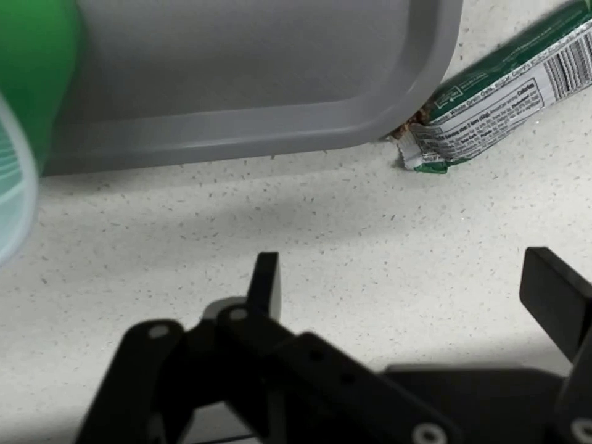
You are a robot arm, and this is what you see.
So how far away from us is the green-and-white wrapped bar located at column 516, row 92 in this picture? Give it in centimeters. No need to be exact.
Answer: Roughly 22 centimetres
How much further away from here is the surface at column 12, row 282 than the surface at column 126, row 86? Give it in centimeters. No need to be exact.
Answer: Roughly 7 centimetres
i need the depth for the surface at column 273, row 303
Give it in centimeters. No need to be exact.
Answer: Roughly 13 centimetres
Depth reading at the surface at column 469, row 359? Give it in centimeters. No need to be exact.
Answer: Roughly 40 centimetres
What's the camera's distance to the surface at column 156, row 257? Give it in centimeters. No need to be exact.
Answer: Roughly 29 centimetres
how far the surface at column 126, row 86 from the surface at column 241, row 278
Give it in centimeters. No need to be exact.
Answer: Roughly 14 centimetres
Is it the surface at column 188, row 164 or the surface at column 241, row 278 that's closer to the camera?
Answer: The surface at column 188, row 164
